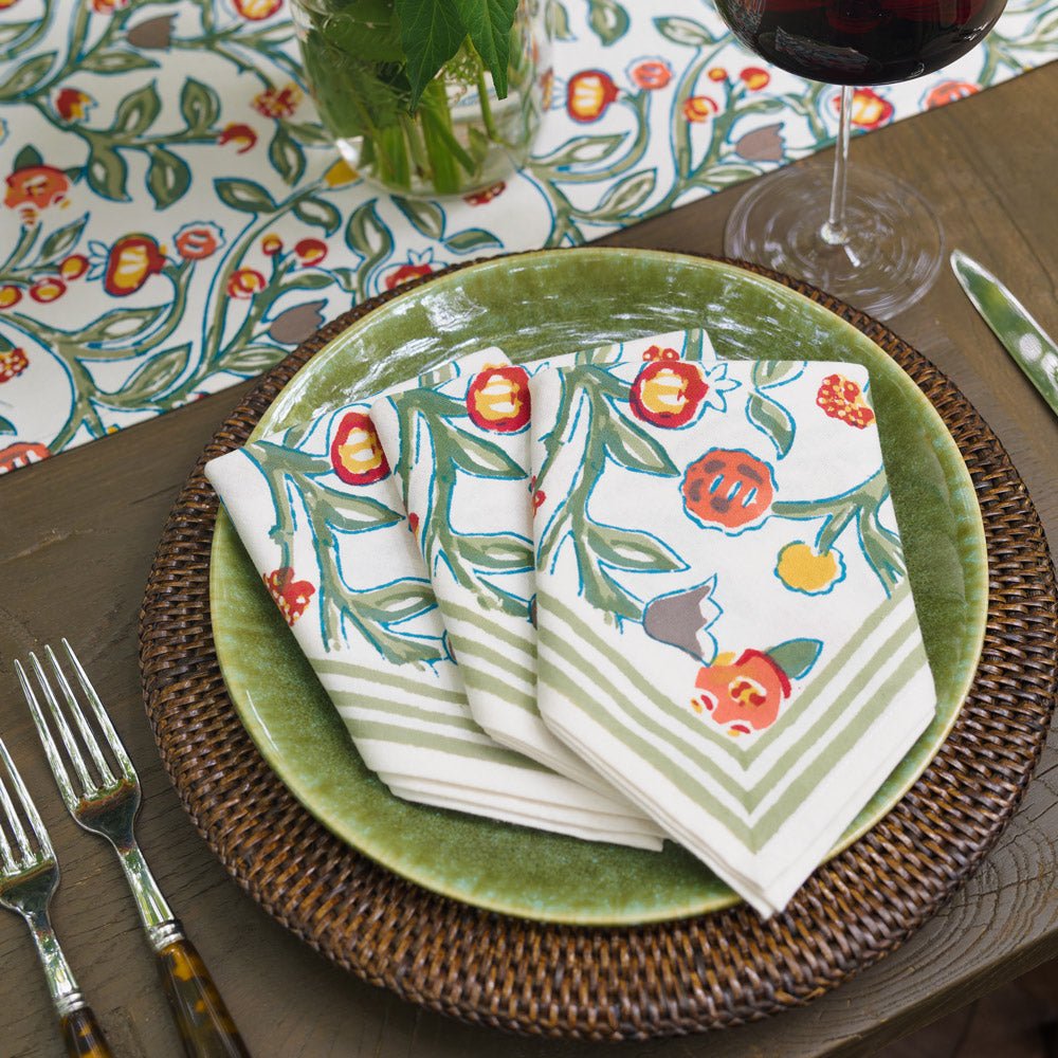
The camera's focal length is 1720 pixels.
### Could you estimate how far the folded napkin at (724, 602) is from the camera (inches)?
About 21.3 in.

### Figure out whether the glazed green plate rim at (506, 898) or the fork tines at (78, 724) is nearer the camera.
The glazed green plate rim is the nearer one.

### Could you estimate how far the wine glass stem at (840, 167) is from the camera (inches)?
I'd say 27.3 in.

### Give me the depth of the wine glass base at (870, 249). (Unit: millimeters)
Its depth is about 721 mm.

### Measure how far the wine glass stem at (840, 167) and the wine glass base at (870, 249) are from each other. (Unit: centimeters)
It's about 4.3 cm.

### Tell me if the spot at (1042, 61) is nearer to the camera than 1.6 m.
Yes

